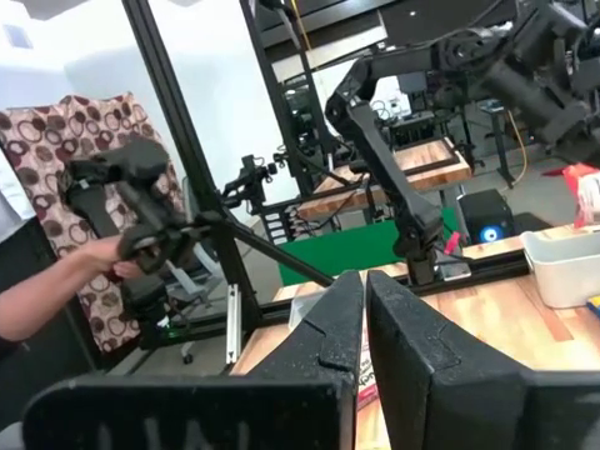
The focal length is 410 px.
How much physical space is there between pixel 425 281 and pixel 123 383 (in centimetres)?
70.0

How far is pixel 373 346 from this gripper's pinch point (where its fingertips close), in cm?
2.0

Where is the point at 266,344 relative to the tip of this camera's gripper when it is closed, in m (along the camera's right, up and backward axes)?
(-0.075, -0.190, -0.610)

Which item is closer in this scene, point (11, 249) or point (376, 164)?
point (376, 164)

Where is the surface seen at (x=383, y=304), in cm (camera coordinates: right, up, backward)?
(1.7, -1.6, -8.3)

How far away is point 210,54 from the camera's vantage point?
2.373 m

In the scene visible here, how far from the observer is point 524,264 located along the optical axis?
615 mm

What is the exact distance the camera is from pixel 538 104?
48.4 centimetres

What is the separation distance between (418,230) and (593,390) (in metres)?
0.673

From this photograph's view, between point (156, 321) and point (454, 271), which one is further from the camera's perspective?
point (156, 321)

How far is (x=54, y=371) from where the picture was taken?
1.916 m

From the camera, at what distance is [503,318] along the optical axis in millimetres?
535

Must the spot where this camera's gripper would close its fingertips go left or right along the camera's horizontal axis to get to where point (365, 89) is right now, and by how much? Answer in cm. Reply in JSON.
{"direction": "right", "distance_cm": 9.4}

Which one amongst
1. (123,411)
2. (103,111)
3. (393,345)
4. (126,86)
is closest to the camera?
(123,411)

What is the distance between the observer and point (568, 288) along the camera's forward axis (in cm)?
49.1

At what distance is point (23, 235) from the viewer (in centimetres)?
217.9

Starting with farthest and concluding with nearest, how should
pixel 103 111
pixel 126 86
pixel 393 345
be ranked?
pixel 126 86 > pixel 103 111 > pixel 393 345

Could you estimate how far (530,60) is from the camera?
1.570 ft

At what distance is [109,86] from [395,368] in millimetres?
2986

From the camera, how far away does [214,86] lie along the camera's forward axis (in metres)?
2.402

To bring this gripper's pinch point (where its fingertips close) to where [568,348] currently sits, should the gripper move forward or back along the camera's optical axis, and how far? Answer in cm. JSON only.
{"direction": "forward", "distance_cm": 33.6}

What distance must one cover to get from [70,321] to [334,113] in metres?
1.855

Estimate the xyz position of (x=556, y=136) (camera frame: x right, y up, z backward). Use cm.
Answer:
(32.0, 11.0, -48.1)

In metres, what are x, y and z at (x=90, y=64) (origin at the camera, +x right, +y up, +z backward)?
(-1.308, 1.009, -2.643)

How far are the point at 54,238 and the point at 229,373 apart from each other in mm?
1878

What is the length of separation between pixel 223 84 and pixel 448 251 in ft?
6.615
